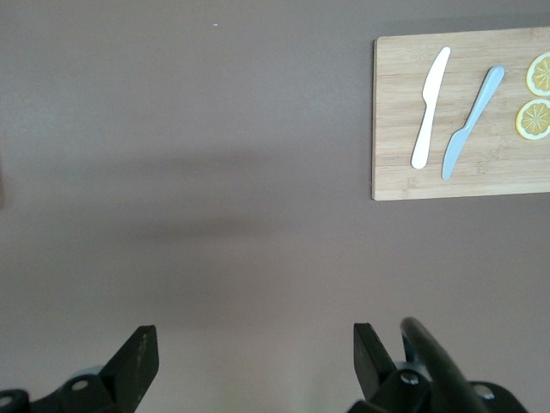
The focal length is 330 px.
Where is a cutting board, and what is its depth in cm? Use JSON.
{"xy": [499, 163], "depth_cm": 50.8}
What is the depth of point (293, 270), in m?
0.561
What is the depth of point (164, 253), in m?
0.553
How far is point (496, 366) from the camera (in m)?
0.608
